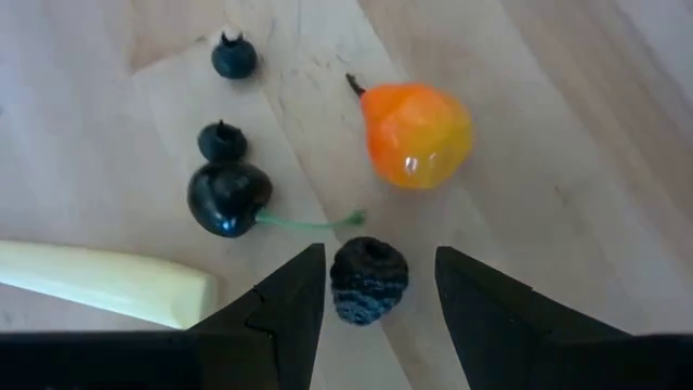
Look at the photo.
The segment joining the knife at <103, 281> and the blackberry at <368, 281> has a length of 9 cm.
Relative to the camera, the blackberry at <368, 281> sits at a depth of 10 cm.
The camera sees the orange fruit at <417, 134> at a depth of 9 cm.
In the real scene, the surface at <187, 241> and the orange fruit at <417, 134> are separated by 9 cm, point to point.
In this image, the depth of the knife at <103, 281> is roughly 11 cm.
